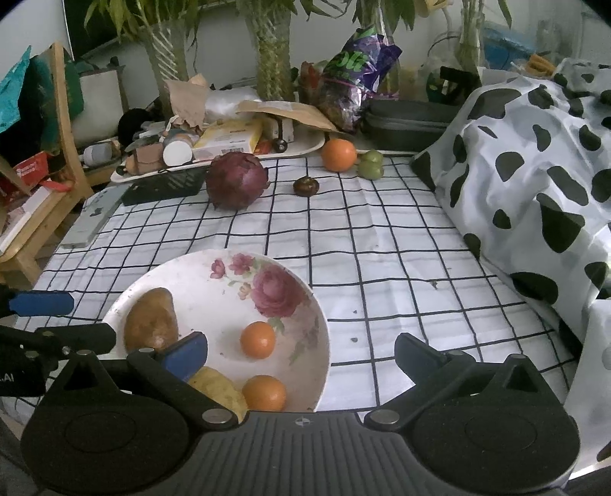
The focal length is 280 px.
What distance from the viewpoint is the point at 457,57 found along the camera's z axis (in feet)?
1.493

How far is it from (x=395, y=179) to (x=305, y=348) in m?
0.296

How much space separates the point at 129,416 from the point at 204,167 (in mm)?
458

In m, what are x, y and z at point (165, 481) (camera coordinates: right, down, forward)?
(-0.023, 0.037, 0.034)

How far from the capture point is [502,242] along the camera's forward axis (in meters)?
0.258

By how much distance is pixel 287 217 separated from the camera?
34.4 centimetres

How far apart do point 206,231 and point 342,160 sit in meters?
0.213

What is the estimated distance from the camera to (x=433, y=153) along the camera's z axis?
1.233 ft

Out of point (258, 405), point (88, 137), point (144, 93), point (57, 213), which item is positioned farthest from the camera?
point (144, 93)

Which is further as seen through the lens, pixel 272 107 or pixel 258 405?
pixel 272 107

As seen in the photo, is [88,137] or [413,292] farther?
[88,137]

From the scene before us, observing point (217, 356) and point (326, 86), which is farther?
point (326, 86)

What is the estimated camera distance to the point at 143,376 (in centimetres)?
6.7

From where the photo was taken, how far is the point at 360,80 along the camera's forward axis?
41.6cm

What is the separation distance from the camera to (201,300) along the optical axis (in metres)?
0.257

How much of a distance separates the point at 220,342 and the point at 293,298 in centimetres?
7.2

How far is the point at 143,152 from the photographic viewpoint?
1.396 feet

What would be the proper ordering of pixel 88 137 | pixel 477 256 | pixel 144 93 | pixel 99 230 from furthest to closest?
pixel 144 93
pixel 88 137
pixel 99 230
pixel 477 256

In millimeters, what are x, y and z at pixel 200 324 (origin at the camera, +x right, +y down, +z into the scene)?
(-90, 51, 240)

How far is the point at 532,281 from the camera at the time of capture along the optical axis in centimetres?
21.4

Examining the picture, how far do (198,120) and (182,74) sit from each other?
162 mm

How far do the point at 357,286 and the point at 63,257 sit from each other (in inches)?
17.04

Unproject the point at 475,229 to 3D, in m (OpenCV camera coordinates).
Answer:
(0.200, -0.042, 0.284)
